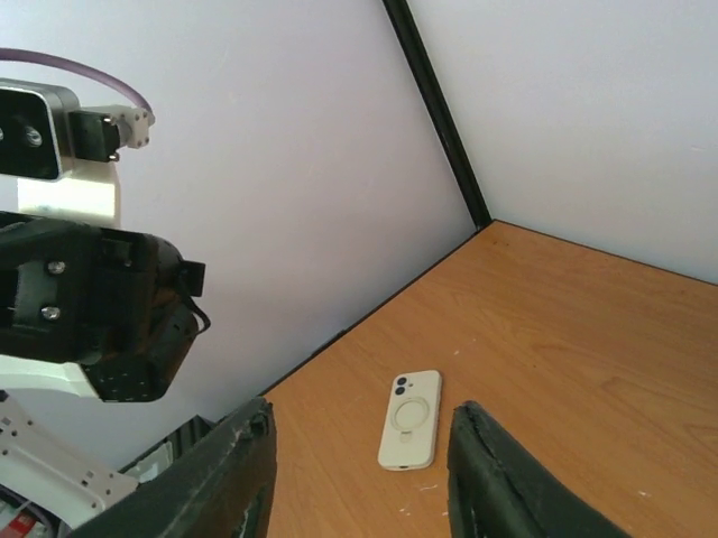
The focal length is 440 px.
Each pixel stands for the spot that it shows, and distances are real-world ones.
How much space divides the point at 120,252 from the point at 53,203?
0.158 feet

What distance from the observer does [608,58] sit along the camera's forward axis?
0.512 m

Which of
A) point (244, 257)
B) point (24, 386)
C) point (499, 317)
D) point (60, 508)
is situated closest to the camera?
point (24, 386)

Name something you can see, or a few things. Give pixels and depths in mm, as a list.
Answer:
- cream phone case [408, 419]: 598 mm

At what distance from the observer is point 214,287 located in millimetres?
797

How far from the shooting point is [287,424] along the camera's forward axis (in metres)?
0.718

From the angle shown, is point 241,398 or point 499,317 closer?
point 499,317

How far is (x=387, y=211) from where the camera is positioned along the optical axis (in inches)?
35.21

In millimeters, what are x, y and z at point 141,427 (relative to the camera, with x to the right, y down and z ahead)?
(-408, 303, 820)

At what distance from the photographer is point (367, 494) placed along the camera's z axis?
0.549 metres

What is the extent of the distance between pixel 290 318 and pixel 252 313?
0.250 feet

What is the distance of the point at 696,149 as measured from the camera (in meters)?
0.490

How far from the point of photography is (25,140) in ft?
0.663

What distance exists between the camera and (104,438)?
0.798 metres

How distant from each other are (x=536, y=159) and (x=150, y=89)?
0.621 meters

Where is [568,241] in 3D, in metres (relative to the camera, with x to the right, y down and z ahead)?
(0.363, -0.044, 0.757)

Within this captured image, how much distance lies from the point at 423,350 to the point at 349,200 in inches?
12.78

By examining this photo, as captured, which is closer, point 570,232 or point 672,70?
point 672,70
